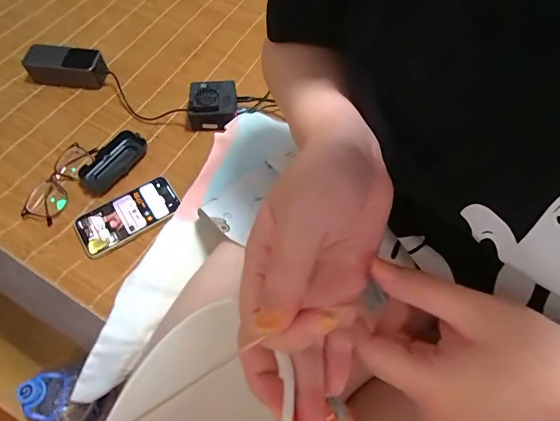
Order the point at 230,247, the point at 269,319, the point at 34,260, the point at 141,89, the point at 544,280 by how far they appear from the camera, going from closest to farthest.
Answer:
the point at 269,319 < the point at 544,280 < the point at 230,247 < the point at 34,260 < the point at 141,89

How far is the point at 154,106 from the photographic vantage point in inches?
26.29

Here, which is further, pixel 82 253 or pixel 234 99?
pixel 234 99

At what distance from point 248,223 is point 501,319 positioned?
10.31 inches

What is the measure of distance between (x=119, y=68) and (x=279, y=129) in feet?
1.184

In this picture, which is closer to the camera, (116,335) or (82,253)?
(116,335)

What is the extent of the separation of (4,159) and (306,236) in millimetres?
626

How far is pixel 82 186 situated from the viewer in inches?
22.87

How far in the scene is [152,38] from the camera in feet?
2.392

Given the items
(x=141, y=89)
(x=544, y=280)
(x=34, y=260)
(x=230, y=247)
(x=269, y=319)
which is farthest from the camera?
(x=141, y=89)

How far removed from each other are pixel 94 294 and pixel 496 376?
1.526 ft

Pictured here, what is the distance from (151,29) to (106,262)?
48.8 cm

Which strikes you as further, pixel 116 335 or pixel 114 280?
pixel 114 280

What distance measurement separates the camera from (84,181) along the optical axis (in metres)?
0.582

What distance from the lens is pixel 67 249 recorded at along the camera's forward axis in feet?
1.744

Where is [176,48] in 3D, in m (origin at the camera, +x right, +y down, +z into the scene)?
(-0.205, -0.319, 0.722)

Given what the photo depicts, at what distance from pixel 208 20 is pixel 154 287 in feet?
1.875

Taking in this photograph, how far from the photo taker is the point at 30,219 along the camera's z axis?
0.554m

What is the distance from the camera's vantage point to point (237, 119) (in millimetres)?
620

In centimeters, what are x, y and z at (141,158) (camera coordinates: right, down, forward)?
(-22.5, -8.5, 60.7)

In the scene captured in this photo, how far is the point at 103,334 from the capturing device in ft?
1.428

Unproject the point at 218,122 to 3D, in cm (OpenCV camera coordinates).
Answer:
(-10.4, -14.8, 62.4)

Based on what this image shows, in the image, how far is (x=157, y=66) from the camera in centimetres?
69.3
